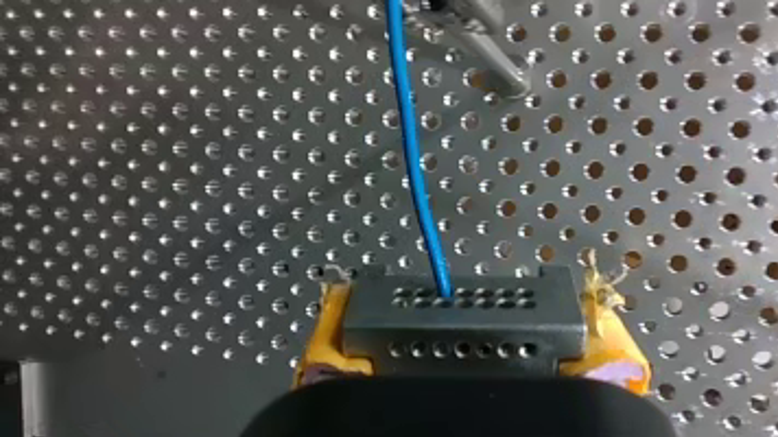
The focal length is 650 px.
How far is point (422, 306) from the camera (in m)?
0.117
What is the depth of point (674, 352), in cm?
30.3
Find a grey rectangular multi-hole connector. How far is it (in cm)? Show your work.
Location: (505, 328)
Opposite edges: (346, 321), (582, 321)
Apparent span = 582 - 346 = 236 px
Real span ≈ 4.1 cm
Depth = focal length * real span / apparent span = 650 * 4.1 / 236 = 11.3 cm
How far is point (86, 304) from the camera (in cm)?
38.1
